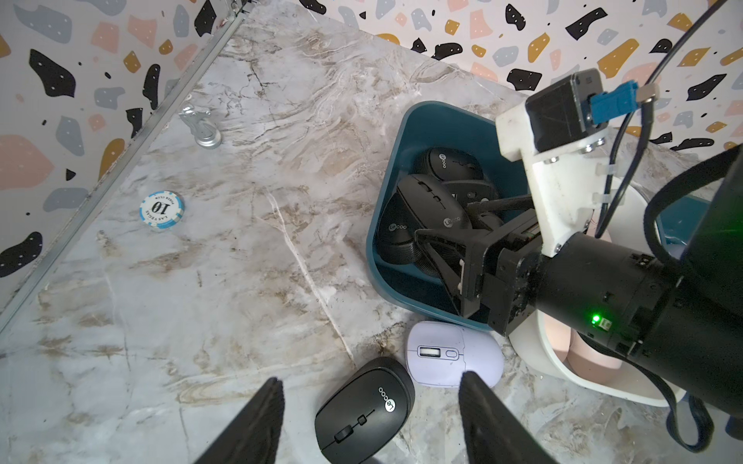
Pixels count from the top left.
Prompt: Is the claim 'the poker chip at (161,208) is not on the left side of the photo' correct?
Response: no

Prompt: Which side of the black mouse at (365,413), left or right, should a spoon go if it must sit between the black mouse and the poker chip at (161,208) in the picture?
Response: left

